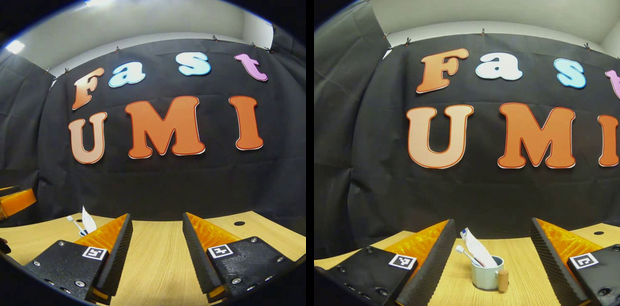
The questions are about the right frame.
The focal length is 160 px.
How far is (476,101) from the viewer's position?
0.60 meters

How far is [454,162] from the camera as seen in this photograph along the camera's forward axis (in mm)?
606

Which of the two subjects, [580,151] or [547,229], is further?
[580,151]

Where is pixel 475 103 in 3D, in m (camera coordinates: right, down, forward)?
(0.029, -0.229, 0.603)

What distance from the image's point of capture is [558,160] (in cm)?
53.9

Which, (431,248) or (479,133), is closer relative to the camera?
(431,248)

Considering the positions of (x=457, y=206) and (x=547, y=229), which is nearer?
(x=547, y=229)

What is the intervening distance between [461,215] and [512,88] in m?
0.63

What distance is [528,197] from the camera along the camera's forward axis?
22.27 inches

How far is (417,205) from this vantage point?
2.042ft

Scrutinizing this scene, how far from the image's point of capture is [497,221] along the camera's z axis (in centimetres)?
57.2

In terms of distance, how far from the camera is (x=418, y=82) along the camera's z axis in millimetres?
654

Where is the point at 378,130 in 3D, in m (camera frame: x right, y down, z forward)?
(-0.422, -0.114, 0.648)

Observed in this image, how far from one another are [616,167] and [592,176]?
0.554 feet

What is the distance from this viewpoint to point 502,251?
17.66 inches

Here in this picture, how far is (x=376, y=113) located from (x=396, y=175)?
0.34 m

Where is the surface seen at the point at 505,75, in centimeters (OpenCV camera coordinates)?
(15.3, -38.3, 59.0)

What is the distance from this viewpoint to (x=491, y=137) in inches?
23.40

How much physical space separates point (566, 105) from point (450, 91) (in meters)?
0.51

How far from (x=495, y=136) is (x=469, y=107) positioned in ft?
0.57

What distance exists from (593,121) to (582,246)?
0.70 m
